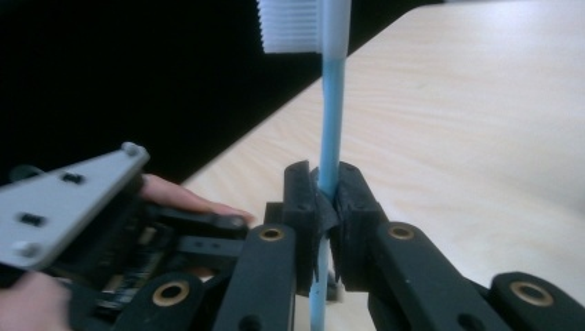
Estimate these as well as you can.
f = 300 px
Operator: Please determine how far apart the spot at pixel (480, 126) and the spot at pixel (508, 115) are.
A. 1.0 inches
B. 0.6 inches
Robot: A
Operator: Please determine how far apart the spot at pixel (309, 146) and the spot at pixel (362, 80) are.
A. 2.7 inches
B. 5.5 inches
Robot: B
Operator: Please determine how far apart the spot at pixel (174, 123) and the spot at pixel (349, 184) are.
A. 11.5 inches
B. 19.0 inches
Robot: B
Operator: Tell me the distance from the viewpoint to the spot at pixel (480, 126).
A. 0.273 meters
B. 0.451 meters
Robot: A
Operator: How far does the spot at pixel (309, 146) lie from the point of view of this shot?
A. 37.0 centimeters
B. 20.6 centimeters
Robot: A
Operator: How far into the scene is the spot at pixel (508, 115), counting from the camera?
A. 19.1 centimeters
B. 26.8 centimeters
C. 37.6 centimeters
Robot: B
